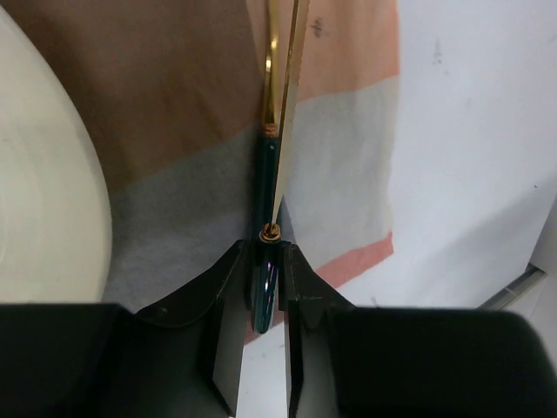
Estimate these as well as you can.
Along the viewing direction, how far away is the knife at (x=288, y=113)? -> 146 mm
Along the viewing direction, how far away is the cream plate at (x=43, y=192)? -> 110 mm
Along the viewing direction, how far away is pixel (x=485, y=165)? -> 273 mm
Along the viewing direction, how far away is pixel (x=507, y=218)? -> 348 mm
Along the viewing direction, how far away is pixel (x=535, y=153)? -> 311 mm
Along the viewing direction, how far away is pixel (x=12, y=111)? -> 95 mm
